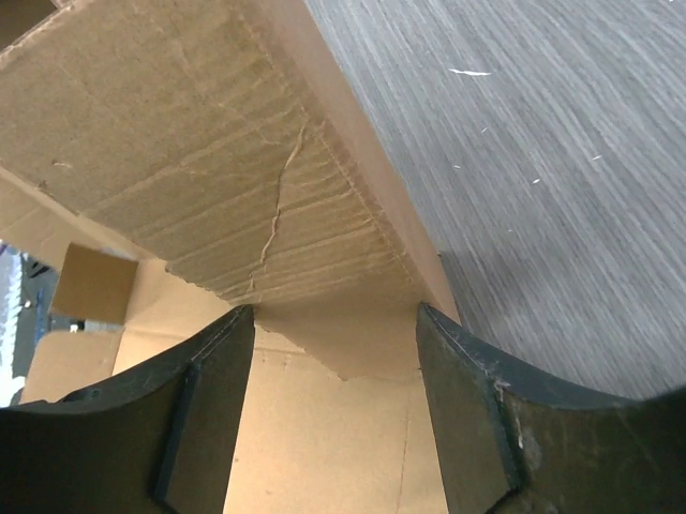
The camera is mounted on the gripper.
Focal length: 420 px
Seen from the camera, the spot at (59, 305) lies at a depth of 30.4 centimeters.
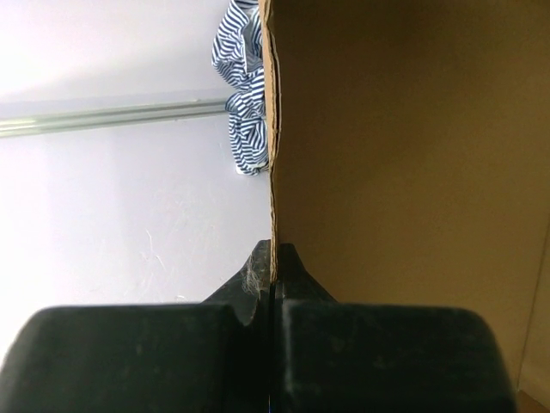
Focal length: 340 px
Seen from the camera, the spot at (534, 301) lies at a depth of 21.0 centimeters.
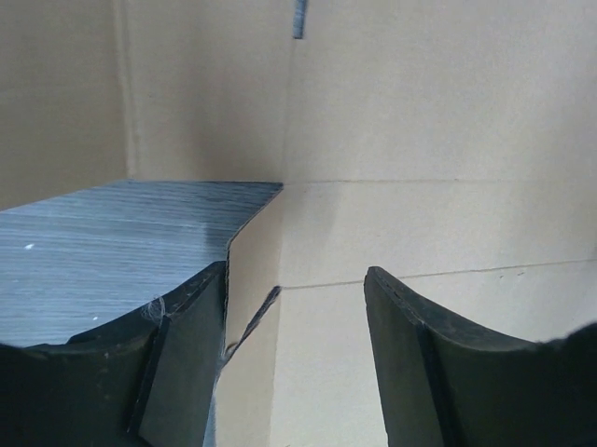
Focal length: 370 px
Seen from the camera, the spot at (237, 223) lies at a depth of 17.4 centimeters.
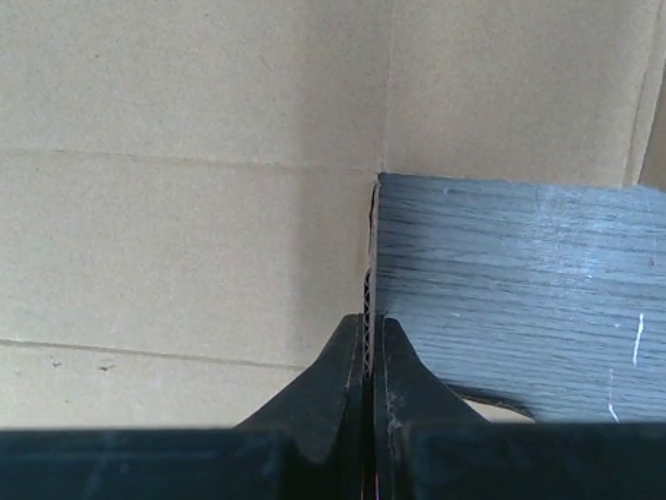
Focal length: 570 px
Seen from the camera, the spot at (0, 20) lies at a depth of 15.2 centimeters.
